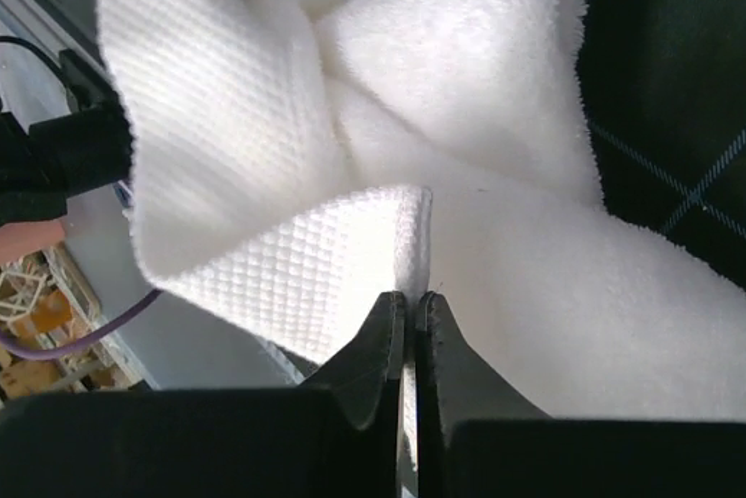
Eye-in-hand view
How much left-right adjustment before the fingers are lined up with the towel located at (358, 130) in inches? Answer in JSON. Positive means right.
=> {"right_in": -0.8}
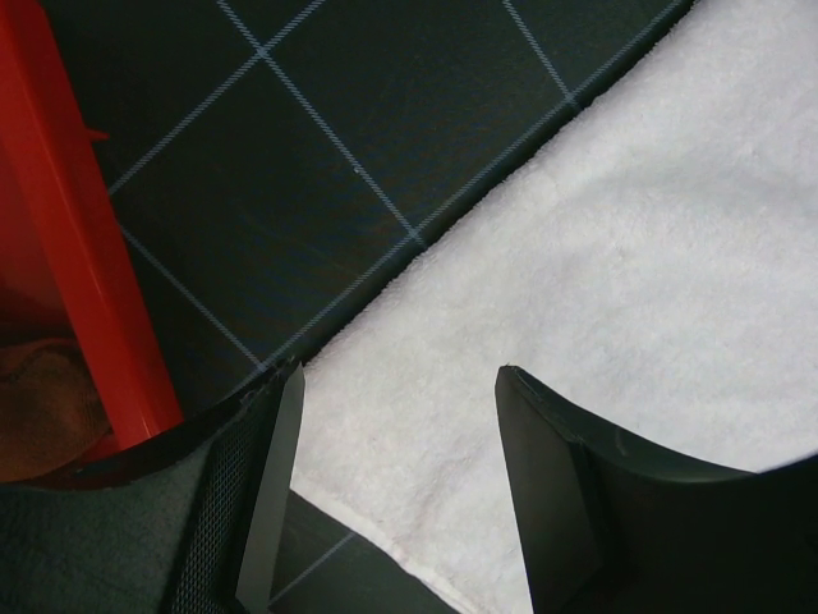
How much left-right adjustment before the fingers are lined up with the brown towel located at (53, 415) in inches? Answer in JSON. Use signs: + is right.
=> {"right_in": -6.0}
